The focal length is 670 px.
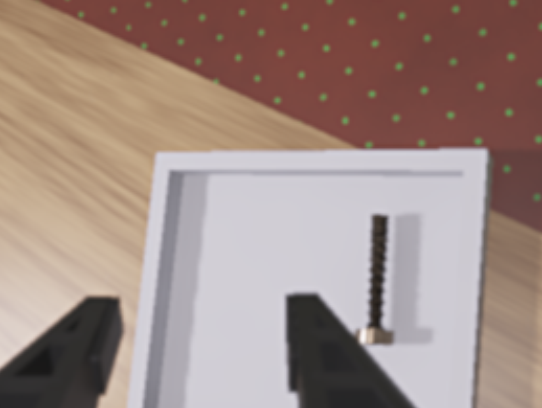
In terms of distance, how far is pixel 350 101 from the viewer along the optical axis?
292mm

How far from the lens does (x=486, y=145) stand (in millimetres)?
264

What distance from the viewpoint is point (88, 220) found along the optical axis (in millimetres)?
345

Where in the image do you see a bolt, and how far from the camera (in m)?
(377,285), 0.260 m

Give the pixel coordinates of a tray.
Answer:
[304, 243]

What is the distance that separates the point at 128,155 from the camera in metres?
0.340

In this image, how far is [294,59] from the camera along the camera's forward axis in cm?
30.8
